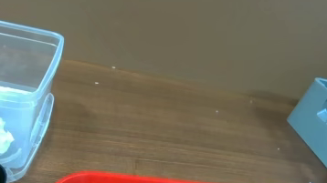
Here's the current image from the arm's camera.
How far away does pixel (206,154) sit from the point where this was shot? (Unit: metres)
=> 0.441 m.
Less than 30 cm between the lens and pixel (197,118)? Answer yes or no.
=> No.
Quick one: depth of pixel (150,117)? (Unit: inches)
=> 19.2 in.
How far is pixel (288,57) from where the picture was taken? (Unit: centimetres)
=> 67.6 cm.
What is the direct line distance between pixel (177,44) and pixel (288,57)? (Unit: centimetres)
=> 25.0 cm.
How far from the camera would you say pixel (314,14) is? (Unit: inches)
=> 25.1 in.
